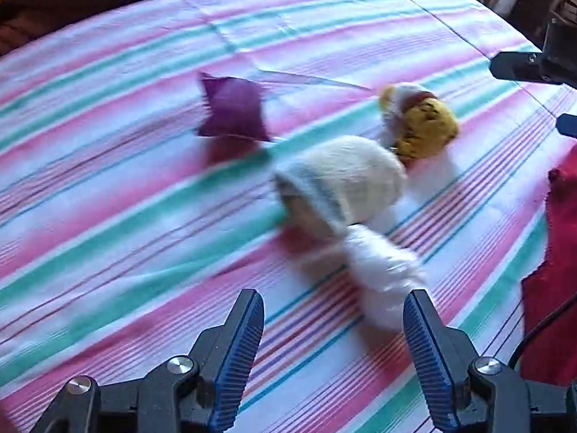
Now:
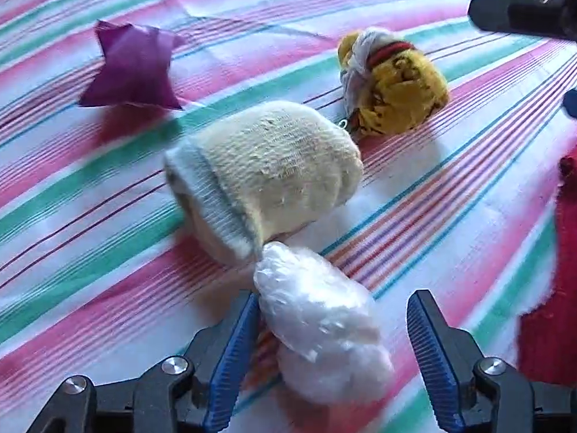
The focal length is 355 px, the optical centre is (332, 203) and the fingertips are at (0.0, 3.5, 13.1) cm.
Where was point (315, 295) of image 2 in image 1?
[385, 253]
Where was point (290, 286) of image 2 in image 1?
[371, 247]
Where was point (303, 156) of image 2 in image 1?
[371, 170]
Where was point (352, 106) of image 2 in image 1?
[393, 139]
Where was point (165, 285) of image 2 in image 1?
[275, 260]
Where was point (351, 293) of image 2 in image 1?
[407, 254]
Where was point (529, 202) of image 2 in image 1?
[525, 204]
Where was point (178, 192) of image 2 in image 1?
[285, 195]
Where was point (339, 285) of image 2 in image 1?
[399, 250]
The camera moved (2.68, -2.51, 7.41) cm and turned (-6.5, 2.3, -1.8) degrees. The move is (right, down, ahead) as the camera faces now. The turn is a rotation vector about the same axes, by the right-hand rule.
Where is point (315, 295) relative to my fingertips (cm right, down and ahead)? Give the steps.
Same point in image 1: (385, 253)
Lens distortion: small
With the camera's turn undone = (385, 253) rotated by (6.5, -2.3, 1.8) degrees = (369, 214)
Shift in y = 214 - 295 = -81 px
Pixels from centre = 214 - 203 = 11 px
Depth = (focal length · move down - pixels from centre · move ahead) / shift = (355 · (-2.51) - 11 · 7.41) / (-81) = (-891.05 - 81.51) / (-81) = -972.56 / (-81) = 12.0 cm
Right of the camera = (x - centre x) · depth / focal length = (315 - 332) · 12.0 / 355 = -0.6 cm
Down from the camera = (y - centre y) · depth / focal length = (295 - 203) · 12.0 / 355 = 3.1 cm
Offset = (right, down, depth) - fingertips = (-0.6, 3.1, 12.0) - (0.0, 3.5, 13.1) = (-0.6, -0.4, -1.1) cm
Would closing now pinch that exact spot? yes
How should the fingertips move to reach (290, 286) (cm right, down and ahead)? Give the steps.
Same point in image 1: (371, 247)
Lens distortion: small
With the camera's turn undone = (371, 247) rotated by (6.5, -2.3, 1.8) degrees = (356, 207)
Shift in y = 207 - 286 = -79 px
Pixels from centre = 207 - 203 = 4 px
Depth = (focal length · move down - pixels from centre · move ahead) / shift = (355 · (-2.51) - 4 · 7.41) / (-79) = (-891.05 - 29.64) / (-79) = -920.69 / (-79) = 11.7 cm
Right of the camera = (x - centre x) · depth / focal length = (290 - 332) · 11.7 / 355 = -1.4 cm
Down from the camera = (y - centre y) · depth / focal length = (286 - 203) · 11.7 / 355 = 2.7 cm
Offset = (right, down, depth) - fingertips = (-1.4, 2.7, 11.7) - (0.0, 3.5, 13.1) = (-1.4, -0.8, -1.4) cm
Would closing now pinch that exact spot? yes
